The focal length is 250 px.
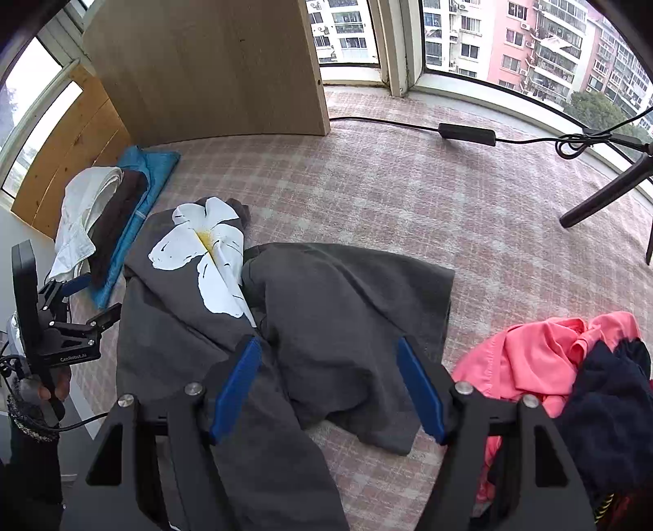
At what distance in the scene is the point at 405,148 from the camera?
9.57 inches

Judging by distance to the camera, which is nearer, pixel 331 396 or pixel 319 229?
pixel 331 396

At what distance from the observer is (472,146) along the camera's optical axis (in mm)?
227

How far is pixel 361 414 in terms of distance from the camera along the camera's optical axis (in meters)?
0.169

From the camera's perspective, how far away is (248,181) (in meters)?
0.278

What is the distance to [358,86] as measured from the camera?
0.998 feet

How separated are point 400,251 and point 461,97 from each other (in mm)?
260

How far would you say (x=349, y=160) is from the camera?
0.838 feet

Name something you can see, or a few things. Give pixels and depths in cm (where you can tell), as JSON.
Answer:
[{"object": "dark grey T-shirt", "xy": [327, 311], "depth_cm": 18.7}, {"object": "ring-light tripod", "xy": [604, 192]}]

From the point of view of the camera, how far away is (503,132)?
0.727 ft

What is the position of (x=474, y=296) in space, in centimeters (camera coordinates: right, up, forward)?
(12.3, -2.0, 18.3)

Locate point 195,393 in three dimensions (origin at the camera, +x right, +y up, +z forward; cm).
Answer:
(-4.3, -3.9, 6.7)

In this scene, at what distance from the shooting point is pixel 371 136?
262 mm

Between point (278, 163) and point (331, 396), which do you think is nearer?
point (331, 396)

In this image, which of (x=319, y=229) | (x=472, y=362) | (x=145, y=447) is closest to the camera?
(x=145, y=447)

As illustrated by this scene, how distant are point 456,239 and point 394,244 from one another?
0.057 m

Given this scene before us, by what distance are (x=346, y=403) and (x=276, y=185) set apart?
229mm

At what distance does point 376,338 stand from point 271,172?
0.214 m
